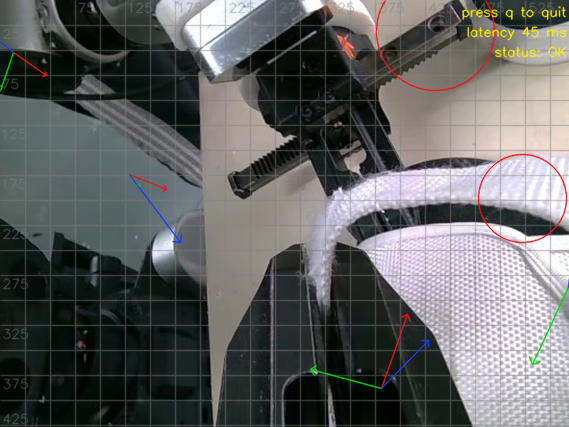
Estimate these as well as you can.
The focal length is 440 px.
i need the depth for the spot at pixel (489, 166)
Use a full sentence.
The distance from the camera to the spot at pixel (489, 166) is 8.9 centimeters.
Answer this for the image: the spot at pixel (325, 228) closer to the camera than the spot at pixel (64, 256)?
Yep.
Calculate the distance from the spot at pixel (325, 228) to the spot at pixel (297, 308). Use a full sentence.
Taking depth into account, the spot at pixel (325, 228) and the spot at pixel (297, 308) are 1.8 centimeters apart.
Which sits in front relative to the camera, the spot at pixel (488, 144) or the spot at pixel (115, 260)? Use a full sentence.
Of the spot at pixel (488, 144) and the spot at pixel (115, 260), the shallower in depth is the spot at pixel (488, 144).
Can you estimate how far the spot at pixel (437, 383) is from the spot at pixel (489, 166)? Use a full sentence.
The spot at pixel (437, 383) lies at a distance from the spot at pixel (489, 166) of about 4.9 centimeters.
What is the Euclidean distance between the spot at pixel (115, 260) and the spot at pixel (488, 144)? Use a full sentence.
The 3D distance between the spot at pixel (115, 260) and the spot at pixel (488, 144) comes to 55.3 centimeters.
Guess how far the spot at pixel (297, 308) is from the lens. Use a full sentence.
The spot at pixel (297, 308) has a depth from the camera of 7.0 centimeters.
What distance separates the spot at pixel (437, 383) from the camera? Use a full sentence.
The spot at pixel (437, 383) has a depth from the camera of 6.0 centimeters.
